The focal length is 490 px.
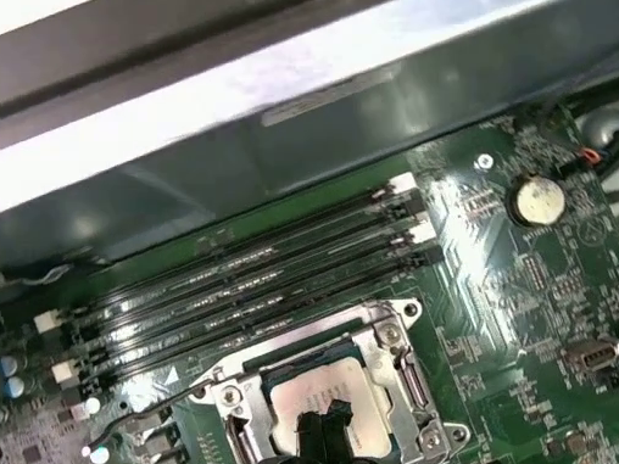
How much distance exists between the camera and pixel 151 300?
0.20 metres

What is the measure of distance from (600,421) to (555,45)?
0.16 meters

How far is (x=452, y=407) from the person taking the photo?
0.20m

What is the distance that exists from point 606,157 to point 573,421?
11.7 cm

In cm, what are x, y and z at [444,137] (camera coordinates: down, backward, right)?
(-4.1, -21.0, 5.8)

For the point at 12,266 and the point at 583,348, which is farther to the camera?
the point at 583,348

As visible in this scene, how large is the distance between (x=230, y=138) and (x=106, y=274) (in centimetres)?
12.6

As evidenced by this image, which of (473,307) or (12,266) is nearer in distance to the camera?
(12,266)

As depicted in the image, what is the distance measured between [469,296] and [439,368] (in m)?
0.03

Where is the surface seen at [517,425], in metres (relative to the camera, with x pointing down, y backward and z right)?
(0.082, -0.204, 0.088)

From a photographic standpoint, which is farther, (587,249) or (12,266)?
(587,249)

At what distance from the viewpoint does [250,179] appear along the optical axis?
0.15m

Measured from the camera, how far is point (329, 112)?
0.11 m

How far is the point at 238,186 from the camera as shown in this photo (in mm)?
151

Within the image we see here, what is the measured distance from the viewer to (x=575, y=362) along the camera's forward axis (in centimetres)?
20.4

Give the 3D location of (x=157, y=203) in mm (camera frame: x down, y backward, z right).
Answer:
(-8, -137, -44)

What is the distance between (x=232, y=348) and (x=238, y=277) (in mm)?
30

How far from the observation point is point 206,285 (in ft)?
0.66

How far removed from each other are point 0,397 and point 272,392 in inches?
4.56

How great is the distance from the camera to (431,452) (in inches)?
7.73

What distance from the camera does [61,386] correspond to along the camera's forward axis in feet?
0.59
